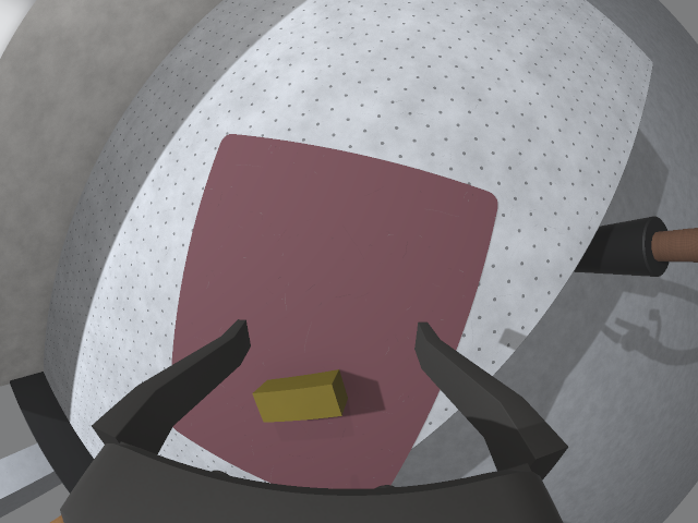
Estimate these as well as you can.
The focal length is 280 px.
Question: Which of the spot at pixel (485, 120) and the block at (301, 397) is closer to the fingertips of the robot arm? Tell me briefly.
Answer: Looks like the block at (301, 397).

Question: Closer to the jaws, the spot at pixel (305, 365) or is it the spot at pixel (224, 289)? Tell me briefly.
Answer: It's the spot at pixel (305, 365).

